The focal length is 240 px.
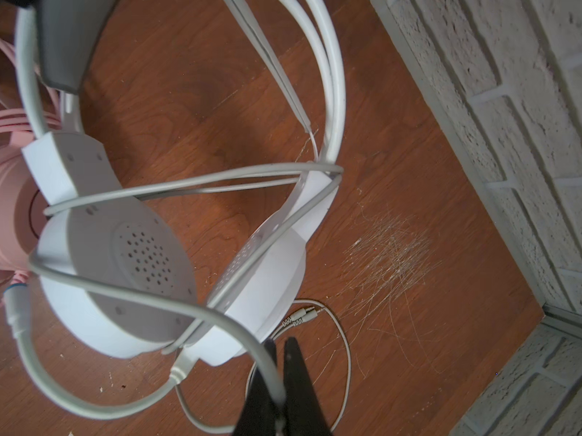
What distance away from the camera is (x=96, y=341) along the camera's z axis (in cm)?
12.1

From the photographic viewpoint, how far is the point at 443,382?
0.414 metres

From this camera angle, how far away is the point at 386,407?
0.388 meters

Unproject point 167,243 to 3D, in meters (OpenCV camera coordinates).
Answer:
(-0.096, 0.018, 0.185)

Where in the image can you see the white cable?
[134, 298]

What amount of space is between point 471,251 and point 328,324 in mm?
259

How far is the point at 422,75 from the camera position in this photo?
378 mm

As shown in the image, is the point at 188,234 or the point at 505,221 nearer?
the point at 188,234

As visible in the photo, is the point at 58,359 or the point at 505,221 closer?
the point at 58,359

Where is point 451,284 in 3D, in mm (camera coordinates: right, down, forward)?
(252, 98, 403)

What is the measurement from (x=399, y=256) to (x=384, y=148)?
0.150m

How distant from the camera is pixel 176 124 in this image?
27.5 centimetres

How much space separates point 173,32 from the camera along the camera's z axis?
0.874ft

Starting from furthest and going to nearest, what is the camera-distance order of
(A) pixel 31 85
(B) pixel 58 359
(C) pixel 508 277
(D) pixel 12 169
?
1. (C) pixel 508 277
2. (B) pixel 58 359
3. (D) pixel 12 169
4. (A) pixel 31 85

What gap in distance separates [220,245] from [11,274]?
0.186m

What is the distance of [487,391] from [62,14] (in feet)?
2.371

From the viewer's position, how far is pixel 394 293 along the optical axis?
375mm

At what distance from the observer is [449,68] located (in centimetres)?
35.2
